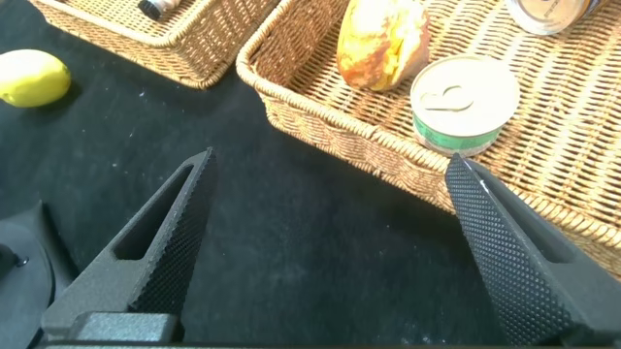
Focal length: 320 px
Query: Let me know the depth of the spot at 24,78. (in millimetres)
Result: 366 millimetres
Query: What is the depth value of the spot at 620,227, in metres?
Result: 0.19 metres
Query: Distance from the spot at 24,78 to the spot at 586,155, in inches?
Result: 22 inches
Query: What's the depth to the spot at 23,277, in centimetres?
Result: 27 centimetres
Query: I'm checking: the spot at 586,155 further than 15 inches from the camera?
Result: No
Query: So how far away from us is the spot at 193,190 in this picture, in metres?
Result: 0.11 metres
